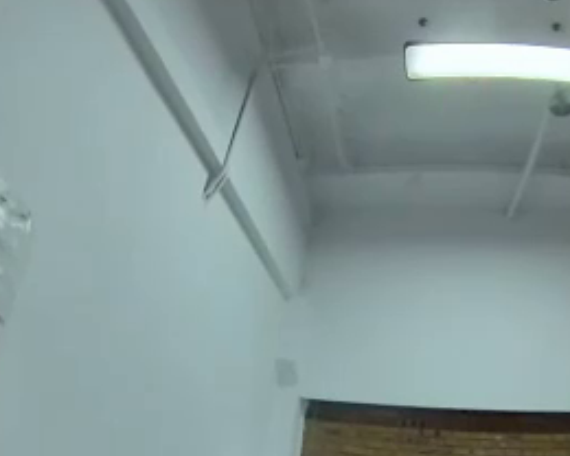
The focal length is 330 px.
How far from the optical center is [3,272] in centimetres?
34.6

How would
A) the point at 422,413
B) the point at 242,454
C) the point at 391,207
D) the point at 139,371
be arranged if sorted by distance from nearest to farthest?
the point at 139,371, the point at 242,454, the point at 422,413, the point at 391,207

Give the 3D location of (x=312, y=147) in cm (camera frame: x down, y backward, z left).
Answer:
(-59.3, -249.9, -20.0)

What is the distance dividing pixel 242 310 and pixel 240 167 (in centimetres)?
68.7

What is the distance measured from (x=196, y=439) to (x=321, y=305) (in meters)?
1.41

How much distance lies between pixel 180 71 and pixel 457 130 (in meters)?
1.87

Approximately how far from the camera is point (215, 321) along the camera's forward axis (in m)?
1.33

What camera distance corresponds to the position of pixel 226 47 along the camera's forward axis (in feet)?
5.00

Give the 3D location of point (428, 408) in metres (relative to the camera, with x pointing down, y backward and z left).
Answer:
(1.130, -1.827, -0.961)

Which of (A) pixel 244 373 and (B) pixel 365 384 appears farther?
(B) pixel 365 384

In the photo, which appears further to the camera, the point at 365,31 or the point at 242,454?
the point at 365,31

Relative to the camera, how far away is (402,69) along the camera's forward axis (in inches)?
77.88

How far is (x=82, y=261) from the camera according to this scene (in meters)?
0.75

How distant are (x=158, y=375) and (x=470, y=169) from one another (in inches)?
93.41

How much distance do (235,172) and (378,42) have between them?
1.29 meters

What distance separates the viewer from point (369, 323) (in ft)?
7.04

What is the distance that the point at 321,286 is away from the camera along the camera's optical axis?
2.42 m

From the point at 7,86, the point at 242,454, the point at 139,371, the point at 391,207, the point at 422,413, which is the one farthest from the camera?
the point at 391,207

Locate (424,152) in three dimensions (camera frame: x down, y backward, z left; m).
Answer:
(-0.586, -2.410, -1.011)

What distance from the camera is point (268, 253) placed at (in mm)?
1862

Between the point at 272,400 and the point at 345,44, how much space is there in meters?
2.28

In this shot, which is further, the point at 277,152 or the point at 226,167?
the point at 277,152

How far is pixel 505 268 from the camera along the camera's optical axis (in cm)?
213.3
